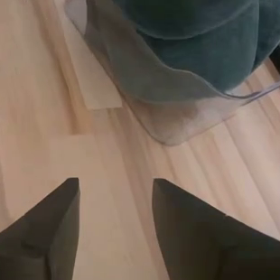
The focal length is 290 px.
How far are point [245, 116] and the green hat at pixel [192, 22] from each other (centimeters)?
They're about 16.0 cm apart.

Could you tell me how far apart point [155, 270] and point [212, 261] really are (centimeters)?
That's roughly 20.4 cm.

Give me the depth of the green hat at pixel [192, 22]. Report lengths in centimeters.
The green hat at pixel [192, 22] sits about 26.1 cm away.

